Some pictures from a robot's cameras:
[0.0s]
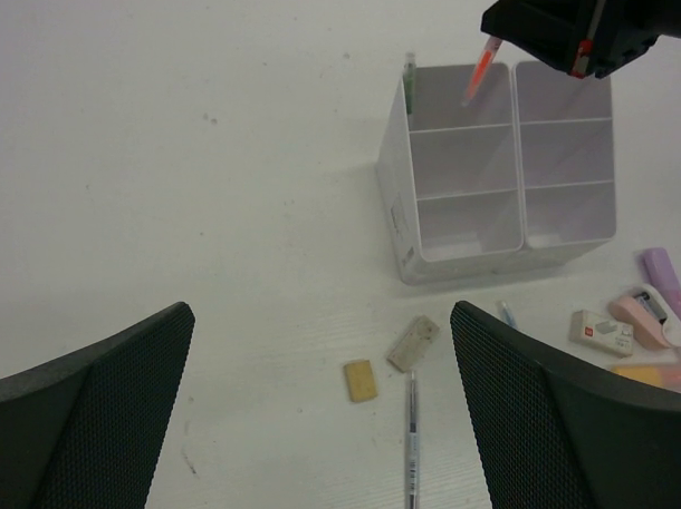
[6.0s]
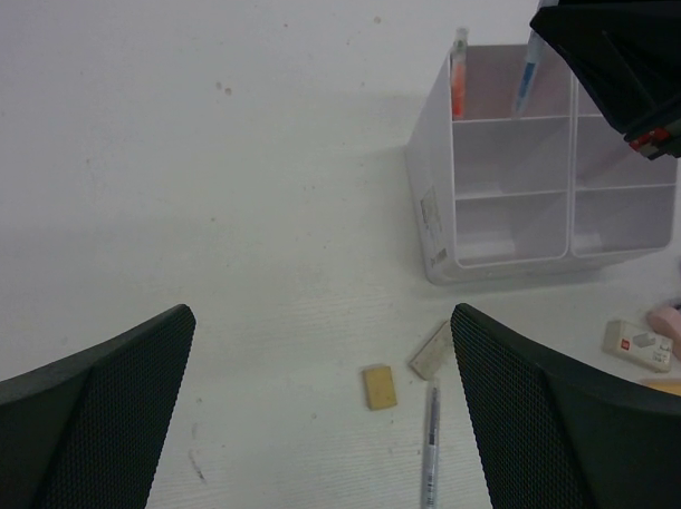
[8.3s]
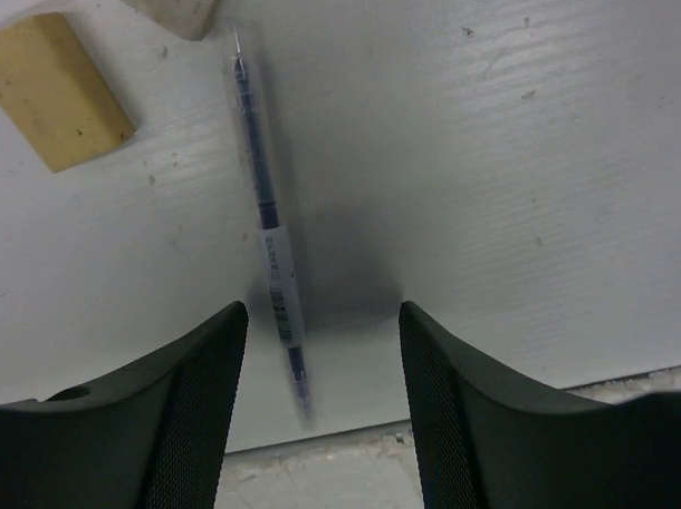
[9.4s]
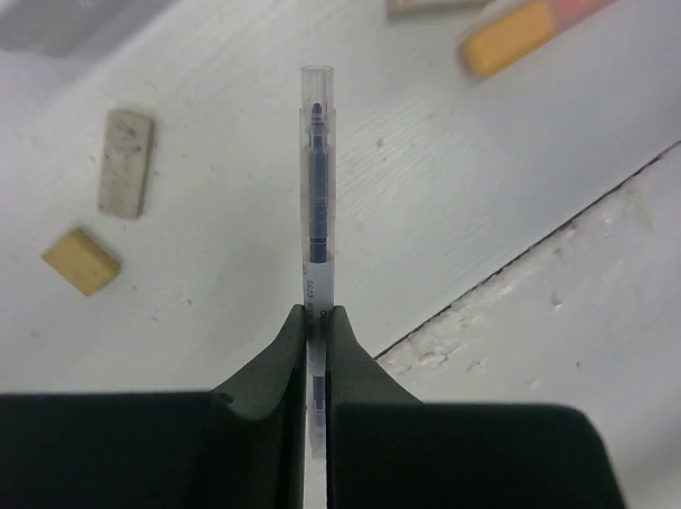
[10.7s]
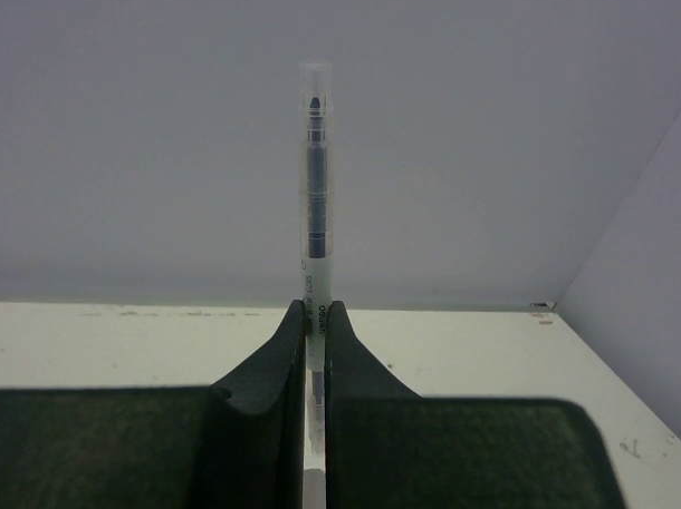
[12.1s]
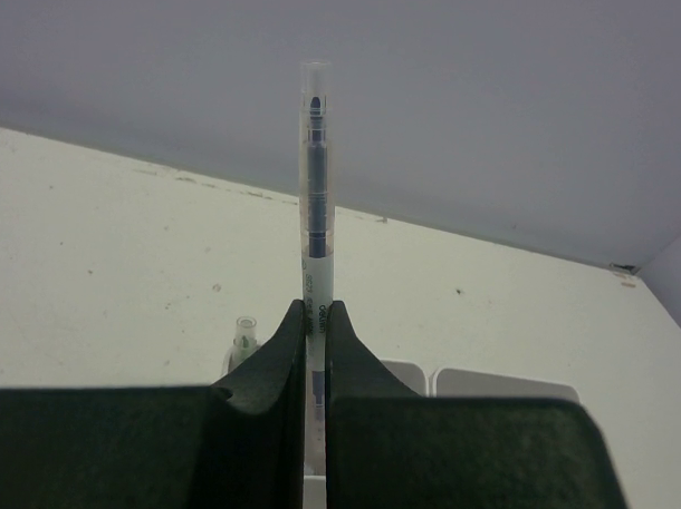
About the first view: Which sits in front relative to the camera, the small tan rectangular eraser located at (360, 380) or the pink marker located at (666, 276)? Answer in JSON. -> {"answer": "small tan rectangular eraser"}
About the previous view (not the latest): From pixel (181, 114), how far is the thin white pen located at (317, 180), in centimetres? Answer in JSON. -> {"answer_cm": 39}
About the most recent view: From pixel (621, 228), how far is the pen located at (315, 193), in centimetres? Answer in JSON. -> {"answer_cm": 67}
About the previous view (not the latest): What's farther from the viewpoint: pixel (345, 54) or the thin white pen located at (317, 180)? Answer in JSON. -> {"answer": "pixel (345, 54)"}
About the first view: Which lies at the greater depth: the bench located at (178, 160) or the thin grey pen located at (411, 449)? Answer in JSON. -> {"answer": "bench"}
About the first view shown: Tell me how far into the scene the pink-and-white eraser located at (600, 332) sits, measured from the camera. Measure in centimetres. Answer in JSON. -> {"answer_cm": 41}
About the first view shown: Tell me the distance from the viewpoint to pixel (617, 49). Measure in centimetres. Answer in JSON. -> {"answer_cm": 22}
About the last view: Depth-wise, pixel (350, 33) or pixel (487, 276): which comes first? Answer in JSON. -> {"answer": "pixel (350, 33)"}
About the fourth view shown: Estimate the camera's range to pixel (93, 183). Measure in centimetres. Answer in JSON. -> {"answer_cm": 23}
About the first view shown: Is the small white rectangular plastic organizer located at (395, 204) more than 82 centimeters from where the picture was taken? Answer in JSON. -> {"answer": false}
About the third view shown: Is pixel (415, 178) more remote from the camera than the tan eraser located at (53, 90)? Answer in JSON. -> {"answer": true}
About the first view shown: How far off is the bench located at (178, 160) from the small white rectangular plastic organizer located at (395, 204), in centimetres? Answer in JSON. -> {"answer_cm": 23}
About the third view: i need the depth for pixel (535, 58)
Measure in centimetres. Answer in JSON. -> {"answer_cm": 11}
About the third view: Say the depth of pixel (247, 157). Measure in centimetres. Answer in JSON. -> {"answer_cm": 12}
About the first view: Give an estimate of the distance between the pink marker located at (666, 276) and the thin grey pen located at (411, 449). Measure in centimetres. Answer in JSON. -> {"answer_cm": 32}
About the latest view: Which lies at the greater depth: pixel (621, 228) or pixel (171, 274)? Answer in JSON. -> {"answer": "pixel (621, 228)"}
